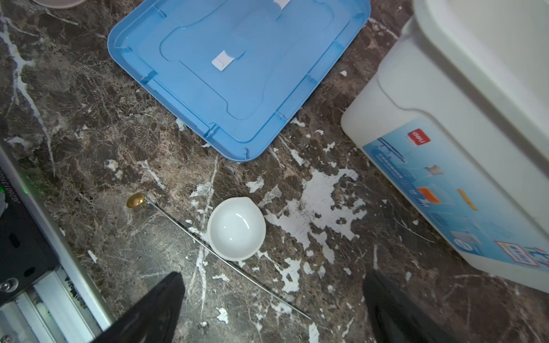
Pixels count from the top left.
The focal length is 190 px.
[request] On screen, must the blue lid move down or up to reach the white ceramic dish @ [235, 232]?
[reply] down
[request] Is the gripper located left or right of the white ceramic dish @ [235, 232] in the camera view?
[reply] right
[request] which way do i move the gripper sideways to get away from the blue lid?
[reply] right
